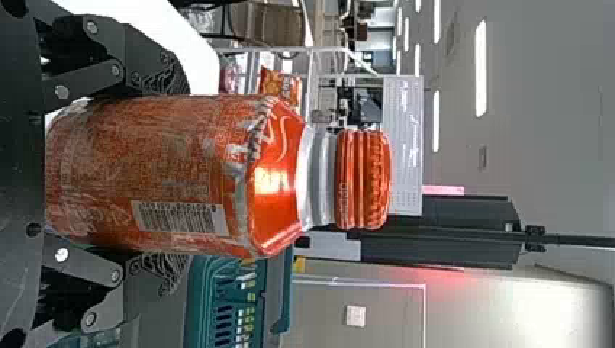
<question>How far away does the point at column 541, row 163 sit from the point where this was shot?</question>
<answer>270.7 cm</answer>
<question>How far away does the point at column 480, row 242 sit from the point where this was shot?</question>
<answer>142.4 cm</answer>
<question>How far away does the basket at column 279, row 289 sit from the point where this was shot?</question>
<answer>49.3 cm</answer>
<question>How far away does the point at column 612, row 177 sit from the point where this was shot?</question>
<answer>196.5 cm</answer>
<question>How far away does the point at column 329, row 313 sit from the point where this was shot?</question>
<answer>217.0 cm</answer>
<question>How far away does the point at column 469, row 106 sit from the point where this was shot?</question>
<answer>453.3 cm</answer>
